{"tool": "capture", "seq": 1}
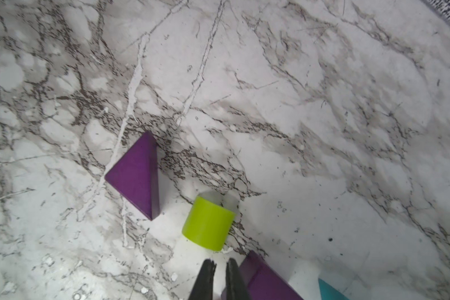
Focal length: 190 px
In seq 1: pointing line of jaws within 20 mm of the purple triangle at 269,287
no
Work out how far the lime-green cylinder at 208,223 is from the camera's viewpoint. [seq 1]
approx. 139 mm
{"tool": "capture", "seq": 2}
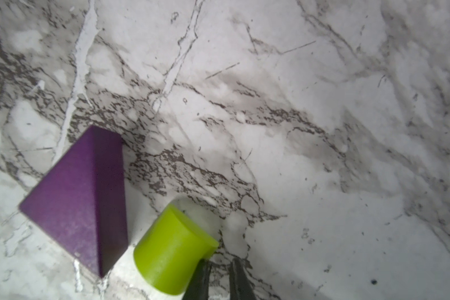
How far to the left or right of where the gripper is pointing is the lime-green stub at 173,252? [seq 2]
left: 24 mm
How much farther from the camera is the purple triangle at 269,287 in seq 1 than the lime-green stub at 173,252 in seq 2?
39 mm
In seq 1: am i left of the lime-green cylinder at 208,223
no
